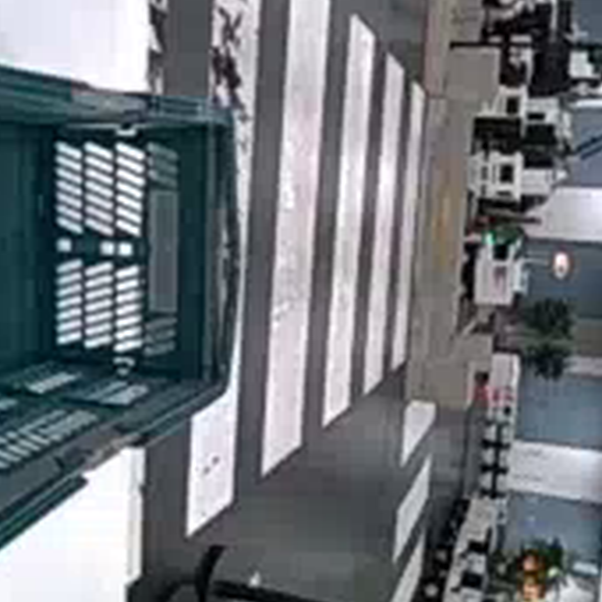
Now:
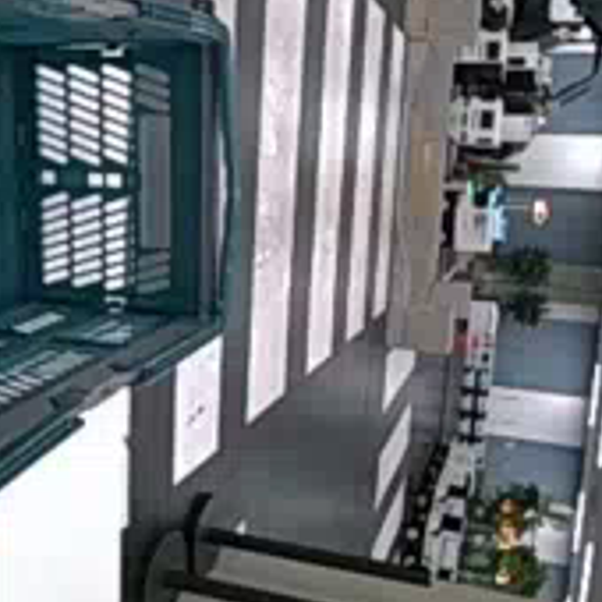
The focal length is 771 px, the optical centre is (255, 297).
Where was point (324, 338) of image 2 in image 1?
[341, 390]
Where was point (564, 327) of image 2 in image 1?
[589, 381]
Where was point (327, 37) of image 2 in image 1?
[346, 93]
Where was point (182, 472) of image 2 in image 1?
[195, 524]
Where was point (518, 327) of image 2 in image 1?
[541, 380]
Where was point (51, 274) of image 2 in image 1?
[64, 336]
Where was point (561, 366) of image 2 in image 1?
[585, 420]
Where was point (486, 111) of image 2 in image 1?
[506, 165]
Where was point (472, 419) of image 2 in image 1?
[494, 473]
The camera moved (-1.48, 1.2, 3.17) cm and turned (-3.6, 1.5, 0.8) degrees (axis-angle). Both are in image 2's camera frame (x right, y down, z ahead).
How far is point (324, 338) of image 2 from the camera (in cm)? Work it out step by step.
In image 1: (341, 390)
Lens distortion: small
Without the rotation = (341, 390) rotated by (3.6, -1.5, -0.8) degrees = (321, 340)
Disparity in x = 321 - 324 = -3 px, too small to triangulate
Depth ≈ 459.5 cm
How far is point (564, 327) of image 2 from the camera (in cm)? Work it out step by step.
In image 1: (589, 381)
Lens distortion: small
Without the rotation = (589, 381) rotated by (3.6, -1.5, -0.8) degrees = (565, 327)
Disparity in x = 565 - 564 = 1 px, too small to triangulate
Depth ≈ 1341.2 cm
